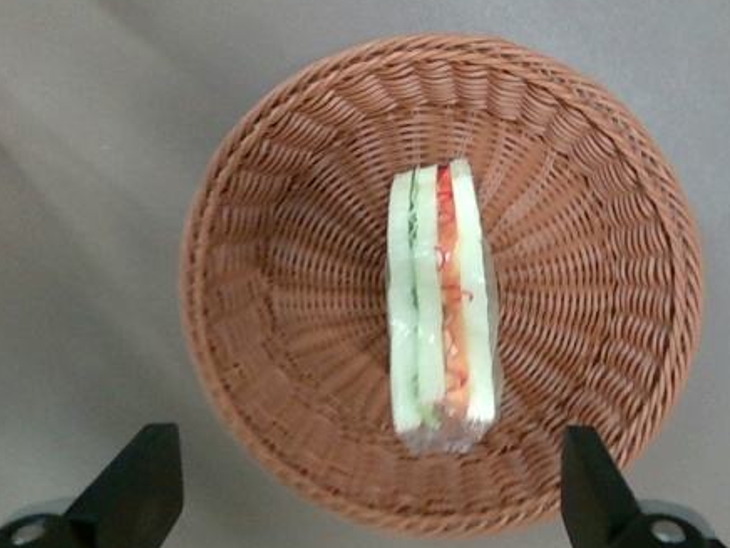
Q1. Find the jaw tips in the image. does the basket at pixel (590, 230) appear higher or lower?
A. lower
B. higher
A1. B

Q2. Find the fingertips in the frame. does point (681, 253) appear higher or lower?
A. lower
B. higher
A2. B

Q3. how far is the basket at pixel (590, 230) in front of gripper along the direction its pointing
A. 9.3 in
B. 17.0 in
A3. A

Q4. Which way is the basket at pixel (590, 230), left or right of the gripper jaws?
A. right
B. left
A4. A

